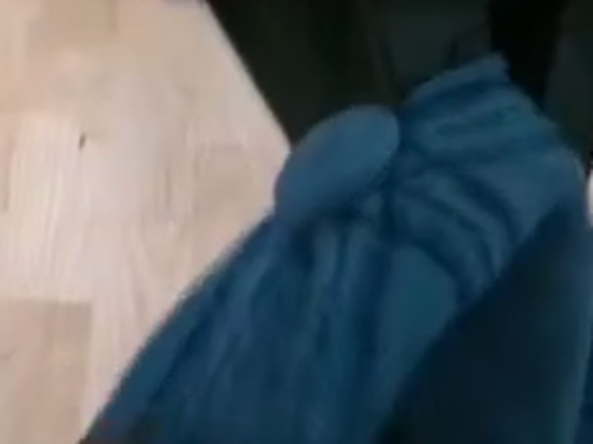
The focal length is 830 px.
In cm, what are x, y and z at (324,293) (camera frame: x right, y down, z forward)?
(0.3, 0.8, 9.6)

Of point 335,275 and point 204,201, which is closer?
point 335,275

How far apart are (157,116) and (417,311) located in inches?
14.19

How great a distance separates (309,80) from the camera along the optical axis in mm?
127

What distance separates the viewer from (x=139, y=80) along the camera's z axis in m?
0.45

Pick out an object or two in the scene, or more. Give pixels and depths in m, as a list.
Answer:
- hat (429,311): 0.100 m

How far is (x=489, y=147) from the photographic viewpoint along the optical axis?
0.11 m

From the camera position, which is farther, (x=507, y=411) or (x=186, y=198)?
(x=186, y=198)

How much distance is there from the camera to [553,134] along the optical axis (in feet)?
0.37

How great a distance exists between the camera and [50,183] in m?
0.41

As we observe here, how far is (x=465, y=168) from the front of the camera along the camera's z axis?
0.343ft

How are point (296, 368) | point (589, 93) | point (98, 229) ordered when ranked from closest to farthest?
1. point (296, 368)
2. point (589, 93)
3. point (98, 229)

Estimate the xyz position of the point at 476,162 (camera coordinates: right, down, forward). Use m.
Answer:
(0.020, -0.007, 0.105)

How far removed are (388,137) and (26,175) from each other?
13.54 inches

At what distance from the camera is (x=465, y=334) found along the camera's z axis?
104mm

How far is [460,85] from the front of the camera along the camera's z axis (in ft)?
0.36

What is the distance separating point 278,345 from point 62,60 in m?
0.40

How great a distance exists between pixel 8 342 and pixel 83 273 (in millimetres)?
49
